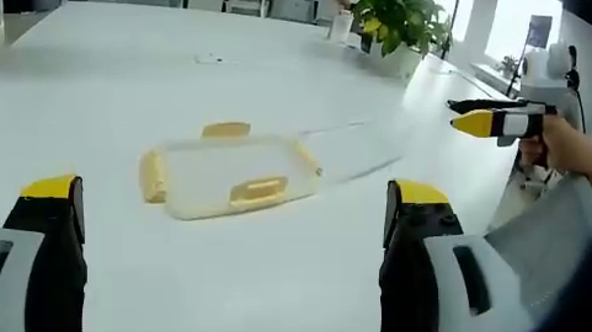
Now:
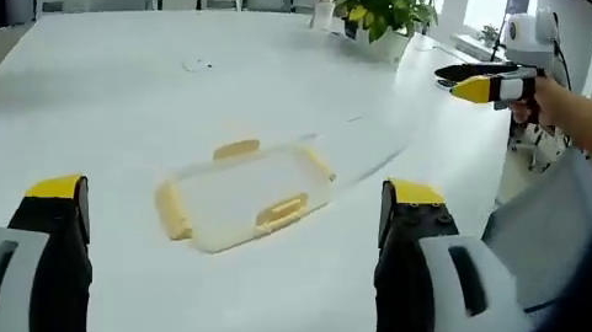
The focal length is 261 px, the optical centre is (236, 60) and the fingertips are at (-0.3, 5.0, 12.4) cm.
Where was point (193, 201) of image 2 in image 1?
[175, 171]
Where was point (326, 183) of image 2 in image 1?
[313, 176]
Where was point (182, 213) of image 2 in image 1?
[161, 178]
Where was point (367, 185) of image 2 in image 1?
[356, 185]
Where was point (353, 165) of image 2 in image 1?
[345, 165]
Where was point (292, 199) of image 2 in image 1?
[270, 180]
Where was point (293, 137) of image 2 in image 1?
[289, 130]
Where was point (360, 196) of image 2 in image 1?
[346, 194]
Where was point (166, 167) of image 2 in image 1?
[156, 139]
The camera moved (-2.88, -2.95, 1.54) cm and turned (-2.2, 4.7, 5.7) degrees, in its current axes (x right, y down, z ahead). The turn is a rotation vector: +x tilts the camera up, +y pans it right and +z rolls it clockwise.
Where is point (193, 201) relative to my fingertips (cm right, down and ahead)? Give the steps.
Same point in image 1: (175, 171)
Lens distortion: too large to triangulate
Depth by eye ≈ 24.1 cm
Right of the camera ≈ -4.4 cm
Down from the camera ≈ 14.6 cm
From the fingertips = (right, down, depth) - fingertips = (-4.4, 14.6, 24.1) - (-0.3, 5.0, 12.4) = (-4.1, 9.6, 11.7) cm
Is that point where the fingertips would close? no
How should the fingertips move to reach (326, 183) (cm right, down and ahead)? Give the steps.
Same point in image 1: (313, 176)
Lens distortion: too large to triangulate
Depth by eye ≈ 28.1 cm
Right of the camera ≈ 11.1 cm
Down from the camera ≈ 15.1 cm
From the fingertips = (right, down, depth) - fingertips = (11.1, 15.1, 28.1) - (-0.3, 5.0, 12.4) = (11.4, 10.1, 15.7) cm
Is that point where the fingertips would close? no
